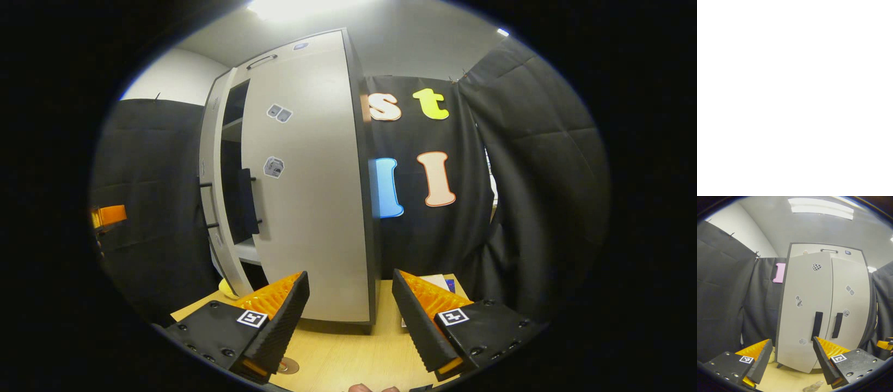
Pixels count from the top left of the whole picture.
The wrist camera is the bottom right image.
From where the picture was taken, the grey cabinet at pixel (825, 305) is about 15.8 inches away.
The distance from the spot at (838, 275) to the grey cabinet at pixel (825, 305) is 7.5 inches.
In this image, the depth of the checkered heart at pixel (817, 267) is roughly 18.1 inches.
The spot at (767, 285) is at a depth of 43.1 inches.
